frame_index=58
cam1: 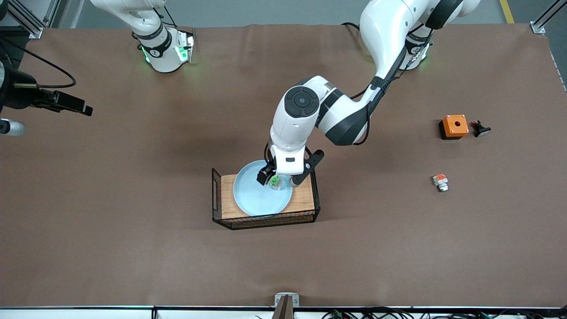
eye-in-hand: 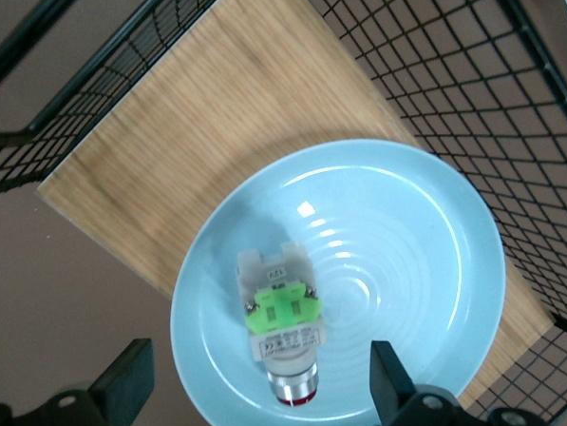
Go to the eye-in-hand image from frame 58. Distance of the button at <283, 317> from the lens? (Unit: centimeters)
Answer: 17.3 cm
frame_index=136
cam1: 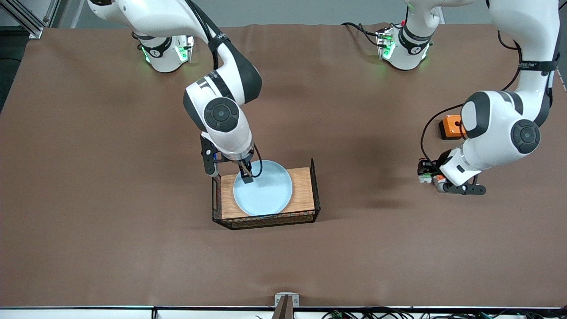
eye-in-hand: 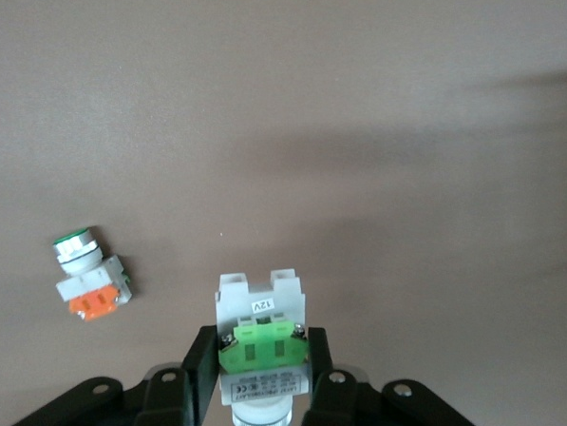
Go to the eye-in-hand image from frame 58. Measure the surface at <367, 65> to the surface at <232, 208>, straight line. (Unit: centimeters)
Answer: 9.7 cm
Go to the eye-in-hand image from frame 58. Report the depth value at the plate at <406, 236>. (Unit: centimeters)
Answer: 20.6 cm
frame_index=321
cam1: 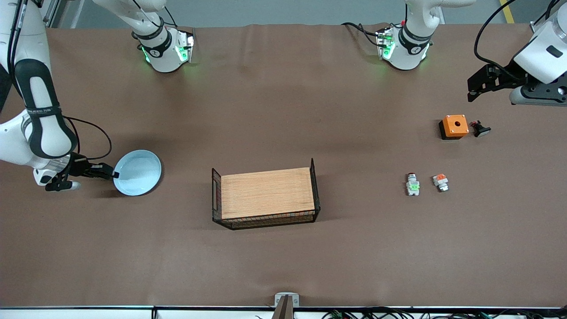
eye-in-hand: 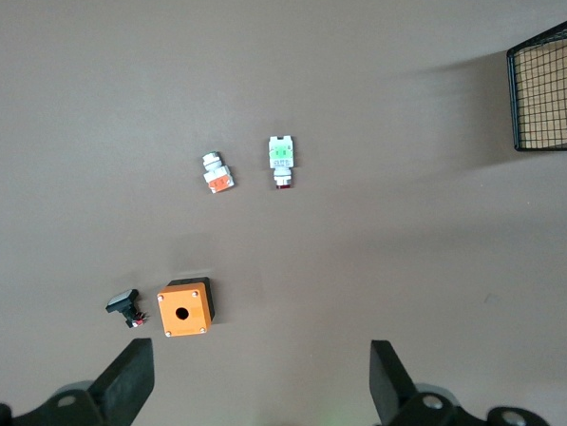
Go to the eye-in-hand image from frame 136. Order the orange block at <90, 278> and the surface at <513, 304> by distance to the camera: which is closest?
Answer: The orange block at <90, 278>
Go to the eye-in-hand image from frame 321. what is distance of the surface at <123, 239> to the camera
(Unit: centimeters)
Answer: 64.6 cm
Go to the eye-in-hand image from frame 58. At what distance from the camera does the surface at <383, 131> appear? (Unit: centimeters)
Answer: 19.8 cm
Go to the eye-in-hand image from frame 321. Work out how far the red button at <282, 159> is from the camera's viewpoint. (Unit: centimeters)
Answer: 57.7 cm
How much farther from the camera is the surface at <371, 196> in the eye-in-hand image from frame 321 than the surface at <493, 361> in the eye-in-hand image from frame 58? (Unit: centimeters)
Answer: 36.7 cm
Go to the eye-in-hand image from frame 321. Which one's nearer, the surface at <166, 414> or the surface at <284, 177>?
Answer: The surface at <284, 177>
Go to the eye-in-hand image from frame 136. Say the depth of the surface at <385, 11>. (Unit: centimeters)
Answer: 27.3 cm
